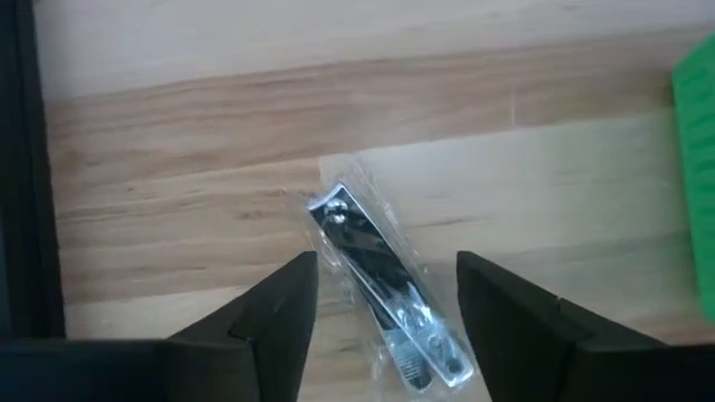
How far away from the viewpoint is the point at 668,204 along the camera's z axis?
0.429 feet

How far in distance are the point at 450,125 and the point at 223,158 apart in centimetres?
8.8

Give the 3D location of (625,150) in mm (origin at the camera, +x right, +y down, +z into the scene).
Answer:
(98, -20, 132)

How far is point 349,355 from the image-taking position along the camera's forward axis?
13.6cm

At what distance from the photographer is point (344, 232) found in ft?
0.437

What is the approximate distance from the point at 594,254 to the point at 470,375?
0.064 meters

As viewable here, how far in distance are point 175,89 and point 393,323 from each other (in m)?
0.124

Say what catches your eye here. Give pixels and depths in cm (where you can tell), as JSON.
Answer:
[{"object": "clear-wrapped silvery metal clipper", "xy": [385, 292]}, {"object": "wooden tabletop", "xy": [201, 168], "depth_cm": 14.2}]

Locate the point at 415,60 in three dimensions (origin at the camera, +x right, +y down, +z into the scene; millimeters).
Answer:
(21, -55, 139)

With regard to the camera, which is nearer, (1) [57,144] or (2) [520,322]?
(2) [520,322]

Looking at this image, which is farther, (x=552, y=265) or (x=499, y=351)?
(x=552, y=265)

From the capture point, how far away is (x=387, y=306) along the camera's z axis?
132mm

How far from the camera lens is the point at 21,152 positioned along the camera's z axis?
0.135 meters

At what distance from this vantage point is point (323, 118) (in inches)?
5.51

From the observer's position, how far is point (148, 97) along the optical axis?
14.4cm

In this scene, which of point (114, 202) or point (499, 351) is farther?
point (114, 202)

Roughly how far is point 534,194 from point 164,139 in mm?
144

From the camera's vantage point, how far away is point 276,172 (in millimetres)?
140
